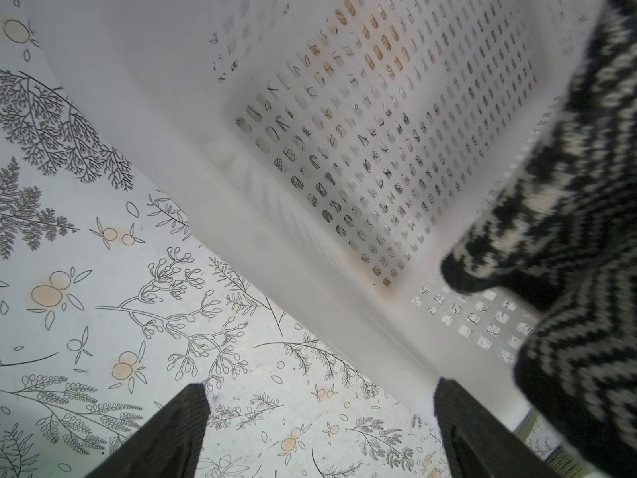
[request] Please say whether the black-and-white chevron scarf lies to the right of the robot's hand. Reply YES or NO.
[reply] YES.
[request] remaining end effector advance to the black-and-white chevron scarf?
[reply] That'd be 0.045 metres.
